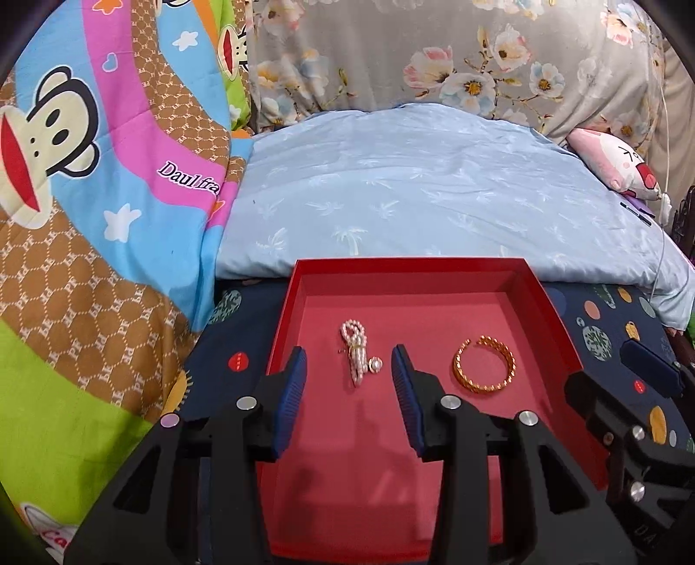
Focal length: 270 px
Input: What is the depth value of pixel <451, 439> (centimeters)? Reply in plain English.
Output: Maybe 6.2 centimetres.
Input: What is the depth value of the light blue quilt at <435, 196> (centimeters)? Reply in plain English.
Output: Maybe 36.9 centimetres.
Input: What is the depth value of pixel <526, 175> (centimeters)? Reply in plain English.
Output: Maybe 47.6 centimetres.
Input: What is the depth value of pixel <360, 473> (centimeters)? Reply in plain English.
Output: Maybe 15.3 centimetres.
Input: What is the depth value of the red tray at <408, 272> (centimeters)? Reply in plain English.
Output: Maybe 26.0 centimetres.
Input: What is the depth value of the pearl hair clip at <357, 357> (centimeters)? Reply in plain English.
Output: Maybe 21.7 centimetres.
